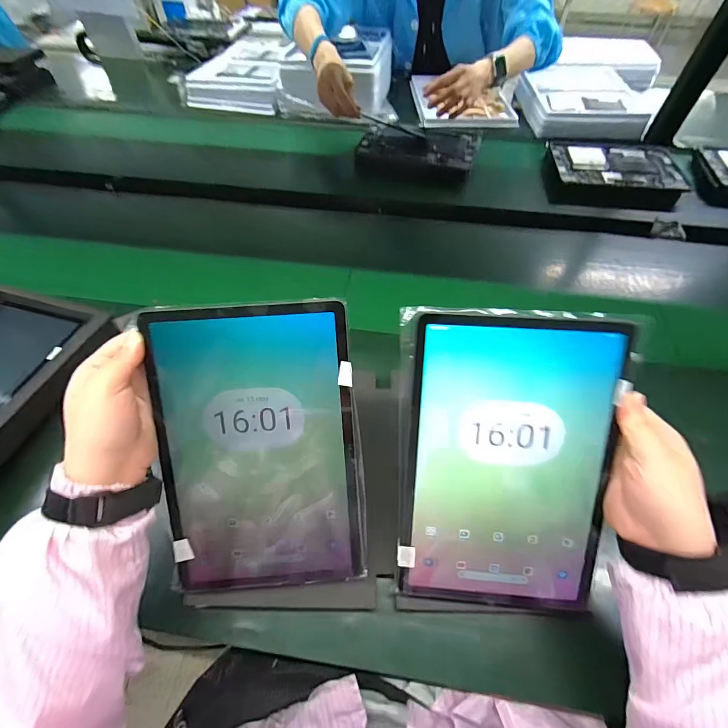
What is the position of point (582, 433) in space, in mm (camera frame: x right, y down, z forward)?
(176, 56, 291)

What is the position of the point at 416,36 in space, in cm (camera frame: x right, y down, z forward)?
(14.7, -91.8, 101.1)

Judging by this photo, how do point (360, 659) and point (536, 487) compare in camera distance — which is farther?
point (360, 659)

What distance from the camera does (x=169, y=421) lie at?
0.30m

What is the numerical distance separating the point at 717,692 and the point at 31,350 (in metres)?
0.84

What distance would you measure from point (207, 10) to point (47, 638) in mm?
1837

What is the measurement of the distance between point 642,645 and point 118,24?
70.44 inches

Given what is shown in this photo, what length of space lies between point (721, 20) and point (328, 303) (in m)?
1.01

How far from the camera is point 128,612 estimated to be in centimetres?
27.5

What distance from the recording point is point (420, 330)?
0.936 feet

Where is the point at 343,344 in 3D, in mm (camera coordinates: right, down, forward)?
(-17, -16, 300)

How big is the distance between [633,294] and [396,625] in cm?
60.7

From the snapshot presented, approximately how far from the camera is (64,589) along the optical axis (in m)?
0.24

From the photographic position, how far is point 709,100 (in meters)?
1.08

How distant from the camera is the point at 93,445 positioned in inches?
10.04

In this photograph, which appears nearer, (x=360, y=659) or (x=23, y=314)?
(x=360, y=659)

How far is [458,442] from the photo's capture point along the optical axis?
0.982 feet

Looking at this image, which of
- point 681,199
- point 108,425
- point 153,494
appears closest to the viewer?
point 108,425

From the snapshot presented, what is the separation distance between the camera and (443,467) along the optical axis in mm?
305

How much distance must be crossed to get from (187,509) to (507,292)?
0.72m

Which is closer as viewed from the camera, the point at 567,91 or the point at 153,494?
the point at 153,494

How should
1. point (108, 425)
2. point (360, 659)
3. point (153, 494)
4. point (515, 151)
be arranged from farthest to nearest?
point (515, 151), point (360, 659), point (153, 494), point (108, 425)

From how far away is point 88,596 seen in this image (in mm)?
249
